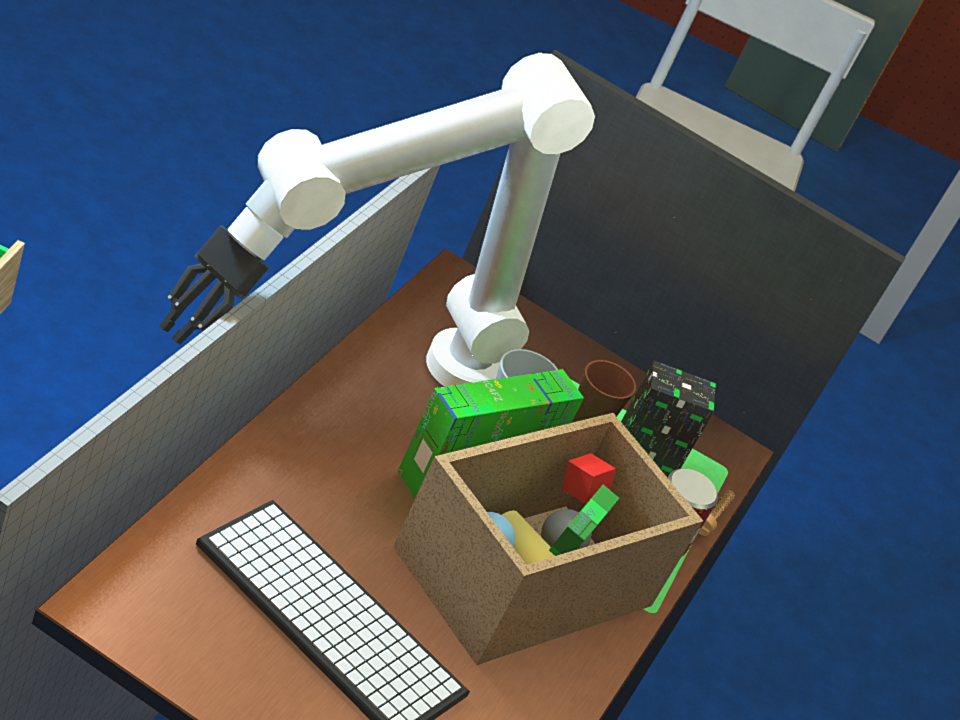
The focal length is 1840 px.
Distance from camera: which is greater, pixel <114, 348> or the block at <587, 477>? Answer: Depth comparison of pixel <114, 348> and the block at <587, 477>: the farther is pixel <114, 348>.
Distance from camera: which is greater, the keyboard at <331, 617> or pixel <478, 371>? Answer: Depth comparison of the keyboard at <331, 617> and pixel <478, 371>: the farther is pixel <478, 371>.
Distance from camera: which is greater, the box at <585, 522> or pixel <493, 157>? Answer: Depth comparison of the box at <585, 522> and pixel <493, 157>: the farther is pixel <493, 157>.
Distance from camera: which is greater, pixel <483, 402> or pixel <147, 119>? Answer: Depth comparison of pixel <483, 402> and pixel <147, 119>: the farther is pixel <147, 119>.
